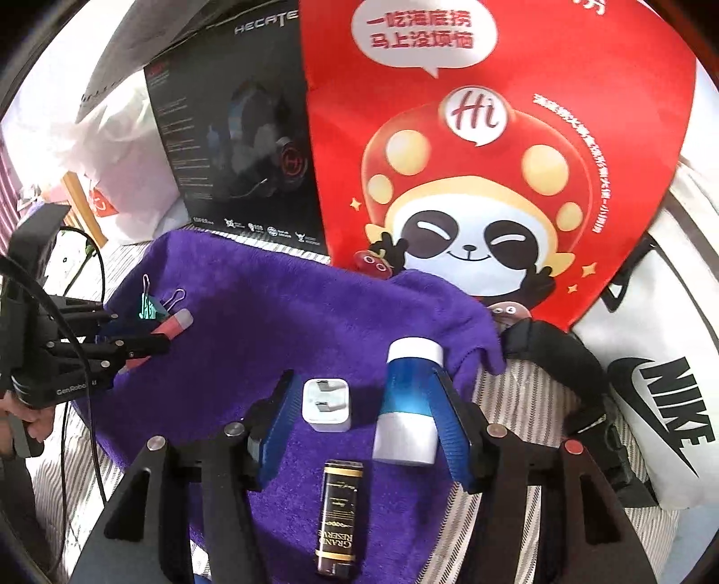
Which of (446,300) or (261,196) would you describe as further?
(261,196)

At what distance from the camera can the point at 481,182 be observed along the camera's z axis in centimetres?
13.5

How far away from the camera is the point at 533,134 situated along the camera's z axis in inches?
4.03

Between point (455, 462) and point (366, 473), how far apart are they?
0.308 ft

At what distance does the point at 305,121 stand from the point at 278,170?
0.055m

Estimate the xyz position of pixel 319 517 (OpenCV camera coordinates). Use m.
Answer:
(-0.027, 0.123, 0.124)

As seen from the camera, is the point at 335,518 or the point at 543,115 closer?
the point at 543,115

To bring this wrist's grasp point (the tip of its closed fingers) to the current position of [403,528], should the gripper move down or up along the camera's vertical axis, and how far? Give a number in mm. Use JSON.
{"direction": "down", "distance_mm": 92}

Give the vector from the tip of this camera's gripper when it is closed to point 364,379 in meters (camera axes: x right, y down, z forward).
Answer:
(-0.002, 0.015, 0.055)

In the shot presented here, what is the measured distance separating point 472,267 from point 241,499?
18.4 centimetres

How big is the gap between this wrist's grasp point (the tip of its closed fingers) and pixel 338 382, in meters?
0.032

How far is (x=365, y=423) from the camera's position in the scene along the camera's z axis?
0.544 feet

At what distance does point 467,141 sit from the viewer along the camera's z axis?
122mm

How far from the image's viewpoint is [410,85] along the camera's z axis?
0.110 m

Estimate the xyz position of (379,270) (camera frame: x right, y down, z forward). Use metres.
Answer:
(0.011, -0.028, 0.219)

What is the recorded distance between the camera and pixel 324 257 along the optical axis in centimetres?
26.2

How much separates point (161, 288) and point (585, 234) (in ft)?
1.224

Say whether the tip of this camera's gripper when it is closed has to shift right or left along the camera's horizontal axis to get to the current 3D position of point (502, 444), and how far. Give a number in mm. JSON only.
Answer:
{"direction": "right", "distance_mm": 39}

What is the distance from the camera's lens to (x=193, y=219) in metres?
0.294

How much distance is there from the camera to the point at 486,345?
159mm

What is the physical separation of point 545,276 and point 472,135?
0.356 feet

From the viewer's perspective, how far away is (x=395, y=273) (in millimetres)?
214

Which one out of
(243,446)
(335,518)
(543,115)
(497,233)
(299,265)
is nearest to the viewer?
(243,446)

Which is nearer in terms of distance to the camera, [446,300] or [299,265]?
[446,300]

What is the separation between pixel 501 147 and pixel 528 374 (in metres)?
0.167

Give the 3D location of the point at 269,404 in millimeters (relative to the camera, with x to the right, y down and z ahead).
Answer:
(-33, 34, 87)

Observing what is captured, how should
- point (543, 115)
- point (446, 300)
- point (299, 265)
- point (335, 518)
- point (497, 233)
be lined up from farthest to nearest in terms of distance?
point (299, 265)
point (446, 300)
point (497, 233)
point (335, 518)
point (543, 115)
